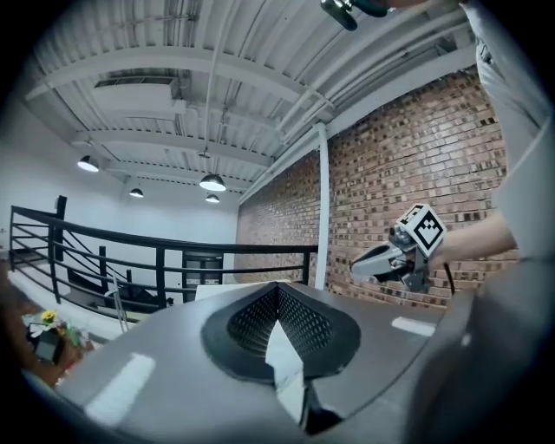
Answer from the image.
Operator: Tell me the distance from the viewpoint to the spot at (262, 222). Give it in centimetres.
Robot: 334.1 cm
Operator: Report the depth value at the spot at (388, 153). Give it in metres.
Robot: 0.872 m
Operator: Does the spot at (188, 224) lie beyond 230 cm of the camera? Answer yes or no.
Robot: yes
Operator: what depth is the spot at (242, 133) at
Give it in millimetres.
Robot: 2338 mm
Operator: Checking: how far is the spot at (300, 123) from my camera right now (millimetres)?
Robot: 1548 mm
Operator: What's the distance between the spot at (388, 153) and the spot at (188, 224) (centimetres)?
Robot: 611.4 cm
